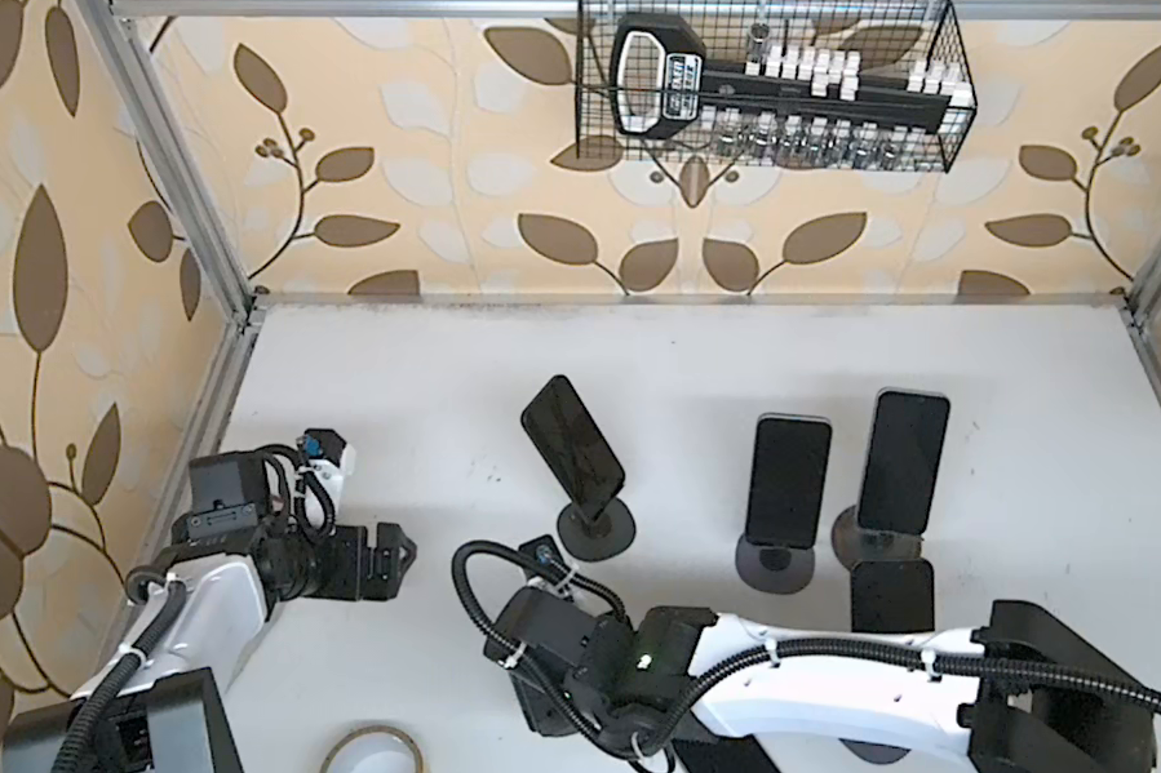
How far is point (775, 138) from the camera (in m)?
0.899
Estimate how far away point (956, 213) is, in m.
1.162
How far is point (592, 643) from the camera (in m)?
0.649
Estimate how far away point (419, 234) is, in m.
1.189
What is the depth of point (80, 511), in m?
0.945
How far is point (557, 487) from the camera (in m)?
0.928
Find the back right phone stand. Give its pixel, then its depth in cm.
(855, 543), 99.4 cm
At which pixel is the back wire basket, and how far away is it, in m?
(812, 58), 0.825 m
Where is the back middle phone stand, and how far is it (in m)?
(778, 568), 0.988 m
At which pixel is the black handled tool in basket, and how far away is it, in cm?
(664, 83), 85.8 cm
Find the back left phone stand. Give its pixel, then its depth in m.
(599, 538), 1.017 m
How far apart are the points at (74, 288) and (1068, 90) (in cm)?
104.3
